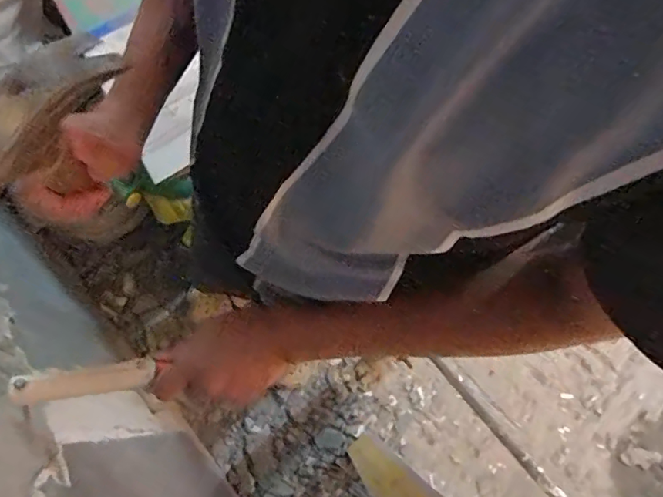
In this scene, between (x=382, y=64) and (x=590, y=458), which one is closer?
(x=382, y=64)

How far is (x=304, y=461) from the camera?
118.5 centimetres

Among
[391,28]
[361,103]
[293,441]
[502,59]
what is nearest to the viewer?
[502,59]

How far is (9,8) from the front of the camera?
2.457ft

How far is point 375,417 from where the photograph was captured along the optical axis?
1277 millimetres

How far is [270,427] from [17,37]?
1.032m

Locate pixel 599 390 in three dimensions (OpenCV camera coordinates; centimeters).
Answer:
(69.9, 37.9, 139.2)

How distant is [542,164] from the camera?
0.633ft

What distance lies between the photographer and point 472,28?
172 mm

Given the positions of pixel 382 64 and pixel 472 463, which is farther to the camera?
pixel 472 463

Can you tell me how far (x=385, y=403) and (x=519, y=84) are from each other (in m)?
1.216

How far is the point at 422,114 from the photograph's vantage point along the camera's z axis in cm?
20.4

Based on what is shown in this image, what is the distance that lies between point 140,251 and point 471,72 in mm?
1269

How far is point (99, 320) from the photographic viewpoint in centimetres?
118.2

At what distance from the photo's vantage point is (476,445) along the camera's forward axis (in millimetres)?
1279

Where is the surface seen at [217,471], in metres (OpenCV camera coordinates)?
(-0.290, 0.559, 1.170)

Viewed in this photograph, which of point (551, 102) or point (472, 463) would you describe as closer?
point (551, 102)

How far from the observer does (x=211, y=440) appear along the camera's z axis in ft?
3.954

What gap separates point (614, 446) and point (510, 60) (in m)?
1.446

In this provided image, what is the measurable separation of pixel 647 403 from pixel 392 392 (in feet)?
2.146

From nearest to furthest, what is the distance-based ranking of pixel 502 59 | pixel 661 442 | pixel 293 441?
pixel 502 59 < pixel 293 441 < pixel 661 442

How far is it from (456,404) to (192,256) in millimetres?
813

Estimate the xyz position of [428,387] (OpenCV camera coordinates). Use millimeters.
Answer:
(249, 374, 1332)
